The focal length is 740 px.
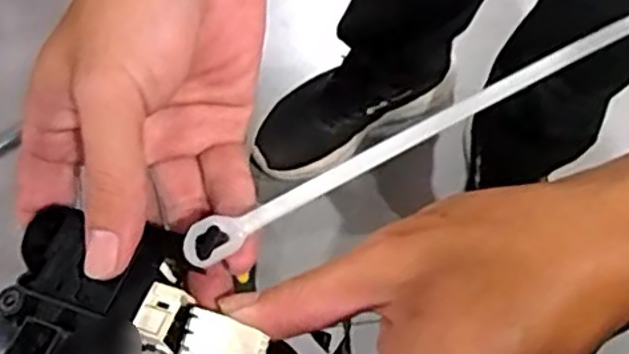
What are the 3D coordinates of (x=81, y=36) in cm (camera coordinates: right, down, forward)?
(-6.9, -4.2, 21.6)

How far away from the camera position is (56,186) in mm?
255

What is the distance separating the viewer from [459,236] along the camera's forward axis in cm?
20.5

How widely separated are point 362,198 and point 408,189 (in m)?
0.054

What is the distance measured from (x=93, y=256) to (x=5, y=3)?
2.614 feet

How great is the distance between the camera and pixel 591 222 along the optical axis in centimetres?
20.0

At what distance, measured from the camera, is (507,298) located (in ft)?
0.626

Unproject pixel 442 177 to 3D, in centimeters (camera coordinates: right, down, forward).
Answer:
(14.0, 0.1, 83.8)

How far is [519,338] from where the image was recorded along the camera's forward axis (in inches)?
7.41

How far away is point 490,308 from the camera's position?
0.620ft

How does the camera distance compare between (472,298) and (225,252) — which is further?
(225,252)

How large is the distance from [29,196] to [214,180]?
0.066m

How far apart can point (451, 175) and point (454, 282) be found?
65.5 cm

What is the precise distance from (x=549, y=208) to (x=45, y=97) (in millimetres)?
156

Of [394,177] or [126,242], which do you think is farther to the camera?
[394,177]

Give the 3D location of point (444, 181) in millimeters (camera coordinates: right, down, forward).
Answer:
(143, 6, 836)

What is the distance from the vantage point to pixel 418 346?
18.5 centimetres

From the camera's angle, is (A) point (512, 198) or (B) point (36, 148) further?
(B) point (36, 148)

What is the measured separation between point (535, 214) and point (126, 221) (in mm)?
117

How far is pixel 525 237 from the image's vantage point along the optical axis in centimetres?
19.9

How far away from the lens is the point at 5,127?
2.725 ft

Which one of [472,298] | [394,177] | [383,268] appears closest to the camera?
[472,298]

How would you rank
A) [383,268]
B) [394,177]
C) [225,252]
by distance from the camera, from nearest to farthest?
[383,268] < [225,252] < [394,177]
